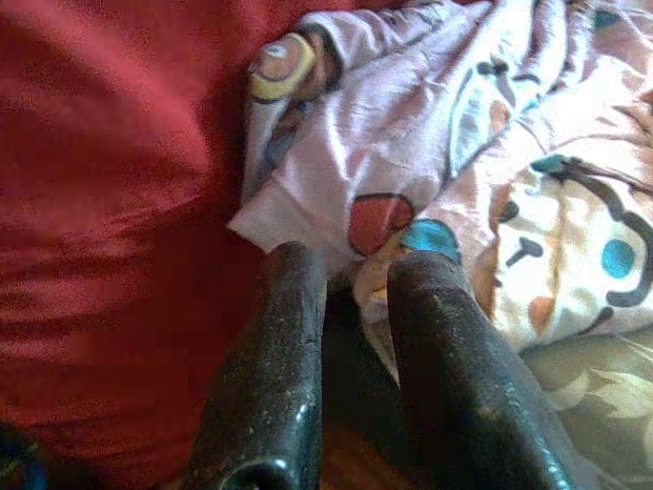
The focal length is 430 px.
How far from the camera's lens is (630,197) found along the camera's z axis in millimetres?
302

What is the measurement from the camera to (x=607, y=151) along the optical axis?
1.112 ft

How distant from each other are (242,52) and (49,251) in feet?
0.567

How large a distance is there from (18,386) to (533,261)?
15.26 inches

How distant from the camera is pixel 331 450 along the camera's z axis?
2.063ft

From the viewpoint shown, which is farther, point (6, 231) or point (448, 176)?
point (448, 176)

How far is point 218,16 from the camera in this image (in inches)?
9.22

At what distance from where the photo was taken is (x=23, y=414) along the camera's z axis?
34.7 centimetres

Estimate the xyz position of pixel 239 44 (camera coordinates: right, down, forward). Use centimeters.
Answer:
(-5.5, -12.6, 26.6)

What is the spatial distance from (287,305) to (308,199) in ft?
0.769

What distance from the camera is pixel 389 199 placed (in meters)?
0.307

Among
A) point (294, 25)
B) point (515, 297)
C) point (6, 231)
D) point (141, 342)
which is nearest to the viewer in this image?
point (6, 231)

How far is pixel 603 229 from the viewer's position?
289mm

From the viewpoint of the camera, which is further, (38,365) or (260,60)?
(38,365)

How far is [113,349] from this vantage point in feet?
1.160

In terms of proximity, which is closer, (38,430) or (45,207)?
(45,207)

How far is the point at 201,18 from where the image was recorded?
226 millimetres

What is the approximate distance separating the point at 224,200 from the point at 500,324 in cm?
21.5

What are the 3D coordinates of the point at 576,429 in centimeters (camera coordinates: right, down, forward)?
(17.8, 13.2, 30.0)

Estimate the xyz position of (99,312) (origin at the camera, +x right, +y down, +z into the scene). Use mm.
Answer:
(-173, 52, 321)

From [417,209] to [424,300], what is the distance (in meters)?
0.253

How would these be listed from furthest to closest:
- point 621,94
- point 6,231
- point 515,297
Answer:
point 621,94, point 515,297, point 6,231

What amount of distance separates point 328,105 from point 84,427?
1.203 feet
